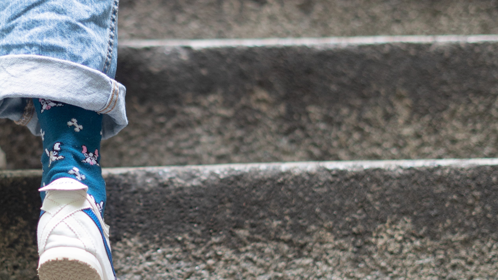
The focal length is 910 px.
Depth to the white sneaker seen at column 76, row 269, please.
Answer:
90.8 cm
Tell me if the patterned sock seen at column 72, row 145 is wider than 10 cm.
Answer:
no
